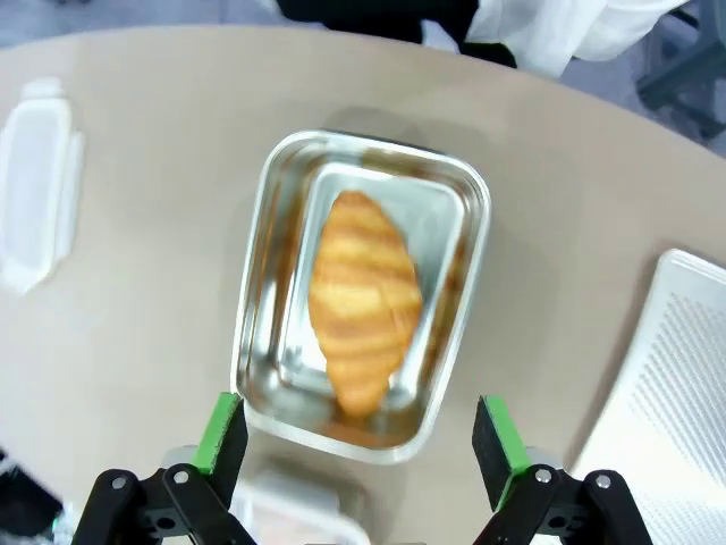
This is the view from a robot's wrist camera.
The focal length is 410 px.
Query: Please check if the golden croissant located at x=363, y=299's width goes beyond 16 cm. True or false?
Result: False.
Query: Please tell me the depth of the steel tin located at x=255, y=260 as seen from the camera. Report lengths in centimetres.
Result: It's roughly 23.6 cm from the lens.
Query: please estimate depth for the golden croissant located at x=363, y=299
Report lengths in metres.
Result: Estimated at 0.231 m.
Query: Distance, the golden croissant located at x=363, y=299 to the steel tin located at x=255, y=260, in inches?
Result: Estimated: 2.6 in.
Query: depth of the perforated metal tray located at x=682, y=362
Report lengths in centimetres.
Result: I'd say 24.3 cm.
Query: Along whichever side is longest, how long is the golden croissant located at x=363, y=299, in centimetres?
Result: 12.8 cm.
